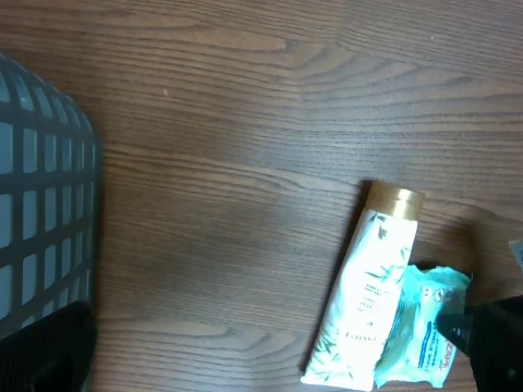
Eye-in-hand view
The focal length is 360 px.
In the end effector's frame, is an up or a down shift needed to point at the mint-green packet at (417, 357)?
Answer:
down
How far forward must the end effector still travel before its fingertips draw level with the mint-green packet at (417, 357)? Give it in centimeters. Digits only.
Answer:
16.1
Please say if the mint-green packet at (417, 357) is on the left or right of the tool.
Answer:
right
